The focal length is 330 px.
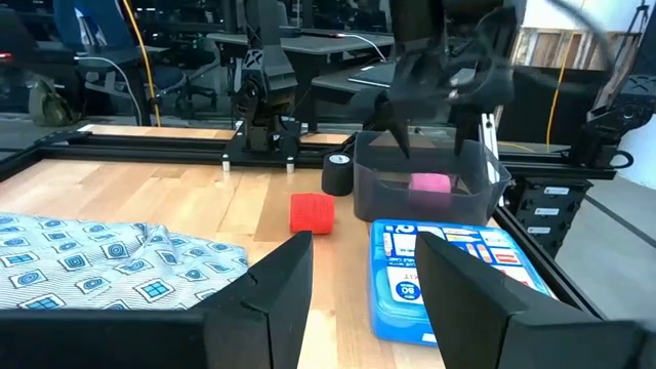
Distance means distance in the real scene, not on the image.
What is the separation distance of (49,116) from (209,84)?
44.39 inches

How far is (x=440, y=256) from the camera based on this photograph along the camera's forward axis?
86mm

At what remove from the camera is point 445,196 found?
0.41m

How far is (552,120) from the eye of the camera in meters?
2.62

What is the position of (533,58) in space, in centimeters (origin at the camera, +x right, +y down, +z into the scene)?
(166.0, -105.7, 269.3)

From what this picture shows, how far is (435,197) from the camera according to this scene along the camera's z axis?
0.41 m

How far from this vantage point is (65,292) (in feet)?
0.80

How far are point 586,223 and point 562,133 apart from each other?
0.97 m

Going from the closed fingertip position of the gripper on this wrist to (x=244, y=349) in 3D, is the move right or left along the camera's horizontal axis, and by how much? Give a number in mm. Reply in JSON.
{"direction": "left", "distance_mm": 23}

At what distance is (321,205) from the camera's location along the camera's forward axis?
1.313 ft

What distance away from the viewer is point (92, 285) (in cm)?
25.2

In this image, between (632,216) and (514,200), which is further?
(632,216)

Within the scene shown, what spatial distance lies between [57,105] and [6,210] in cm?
253.8

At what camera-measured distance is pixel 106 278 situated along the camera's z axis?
256mm

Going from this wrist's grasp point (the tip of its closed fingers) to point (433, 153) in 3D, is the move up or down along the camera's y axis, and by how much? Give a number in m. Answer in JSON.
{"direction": "up", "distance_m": 0.075}

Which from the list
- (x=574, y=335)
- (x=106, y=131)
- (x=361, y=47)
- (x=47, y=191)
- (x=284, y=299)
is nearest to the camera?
(x=574, y=335)

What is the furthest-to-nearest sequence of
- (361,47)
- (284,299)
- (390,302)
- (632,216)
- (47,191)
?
(632,216)
(361,47)
(47,191)
(390,302)
(284,299)

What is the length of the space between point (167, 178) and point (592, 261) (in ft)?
6.47

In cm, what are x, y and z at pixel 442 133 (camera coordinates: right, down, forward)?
(17.7, -8.6, 52.8)

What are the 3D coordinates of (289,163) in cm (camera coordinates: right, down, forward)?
(-6.9, -4.0, 55.2)

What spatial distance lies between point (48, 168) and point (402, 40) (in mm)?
546

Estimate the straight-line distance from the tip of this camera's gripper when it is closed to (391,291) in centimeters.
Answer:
19.4

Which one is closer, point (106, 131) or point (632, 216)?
point (106, 131)

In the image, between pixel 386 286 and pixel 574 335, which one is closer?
pixel 574 335

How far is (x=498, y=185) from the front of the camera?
0.41m

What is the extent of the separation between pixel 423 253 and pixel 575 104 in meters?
3.10

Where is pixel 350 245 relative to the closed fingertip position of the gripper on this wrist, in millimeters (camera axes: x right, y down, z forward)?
(13, 50, 290)
